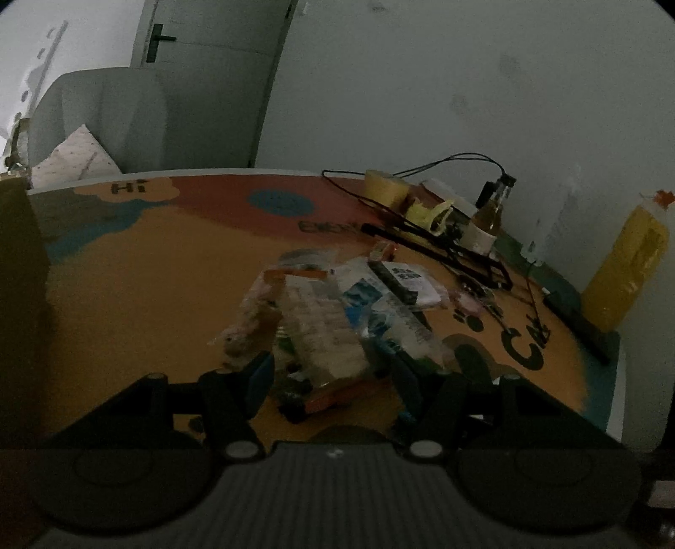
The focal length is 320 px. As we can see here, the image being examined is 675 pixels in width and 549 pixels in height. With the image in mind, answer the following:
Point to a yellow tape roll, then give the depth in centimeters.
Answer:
(386, 186), 47.9 centimeters

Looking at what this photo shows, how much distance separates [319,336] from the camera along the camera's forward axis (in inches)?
6.94

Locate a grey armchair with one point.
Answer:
(97, 118)

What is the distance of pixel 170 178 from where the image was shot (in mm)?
397

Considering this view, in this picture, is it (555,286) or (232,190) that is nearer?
(232,190)

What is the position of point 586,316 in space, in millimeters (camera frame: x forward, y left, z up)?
(444, -468, -63)

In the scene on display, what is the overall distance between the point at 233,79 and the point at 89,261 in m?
1.74

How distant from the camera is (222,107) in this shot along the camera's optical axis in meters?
1.55

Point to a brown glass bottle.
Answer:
[493,207]

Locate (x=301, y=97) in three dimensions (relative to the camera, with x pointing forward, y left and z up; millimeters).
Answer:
(1382, 168, 929)

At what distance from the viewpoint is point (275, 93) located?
5.190 ft

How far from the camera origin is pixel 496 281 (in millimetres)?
387

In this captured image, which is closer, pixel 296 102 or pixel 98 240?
pixel 98 240

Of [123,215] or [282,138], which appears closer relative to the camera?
[123,215]

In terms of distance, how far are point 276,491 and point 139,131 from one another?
100.0cm

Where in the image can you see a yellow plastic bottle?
[624,270]

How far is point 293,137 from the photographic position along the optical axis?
4.836 feet

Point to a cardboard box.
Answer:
(16, 295)

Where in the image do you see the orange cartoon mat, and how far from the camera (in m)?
(147, 295), 0.218 m

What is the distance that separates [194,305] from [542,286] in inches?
21.57

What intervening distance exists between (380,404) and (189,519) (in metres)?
0.18

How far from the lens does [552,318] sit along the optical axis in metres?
0.39

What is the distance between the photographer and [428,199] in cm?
66.2
